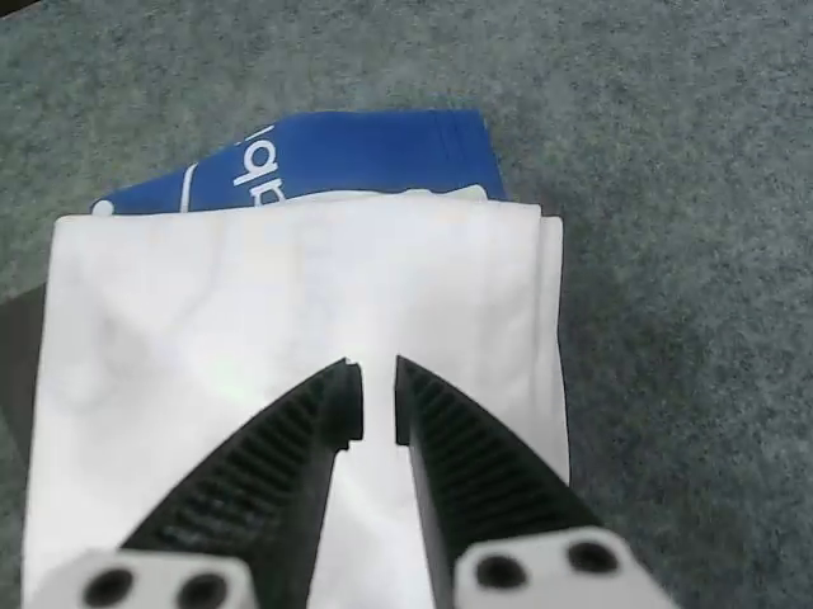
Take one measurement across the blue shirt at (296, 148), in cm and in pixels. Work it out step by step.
Real size ≈ 3.0 cm
Edges: (295, 116), (298, 197)
Apparent size = √((298 - 295)² + (197 - 116)²) = 81 px
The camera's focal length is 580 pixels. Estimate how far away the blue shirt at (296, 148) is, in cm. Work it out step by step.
Distance = focal length × real size / apparent size = 580 × 3.0 / 81 = 21.5 cm
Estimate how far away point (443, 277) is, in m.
0.183
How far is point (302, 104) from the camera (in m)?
0.298
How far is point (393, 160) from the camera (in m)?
0.200
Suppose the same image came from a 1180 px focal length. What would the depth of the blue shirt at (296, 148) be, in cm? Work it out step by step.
Distance = focal length × real size / apparent size = 1180 × 3.0 / 81 = 43.7 cm
